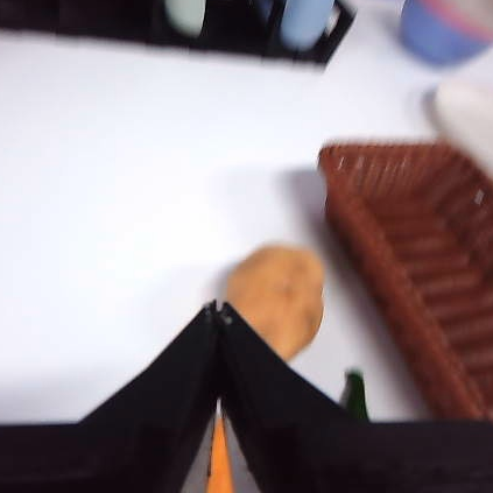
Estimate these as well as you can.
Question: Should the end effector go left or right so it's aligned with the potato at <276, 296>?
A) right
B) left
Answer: A

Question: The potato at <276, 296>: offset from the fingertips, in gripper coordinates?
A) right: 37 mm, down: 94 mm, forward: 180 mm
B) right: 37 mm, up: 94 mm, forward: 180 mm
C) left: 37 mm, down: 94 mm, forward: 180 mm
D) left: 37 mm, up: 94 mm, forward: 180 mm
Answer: A

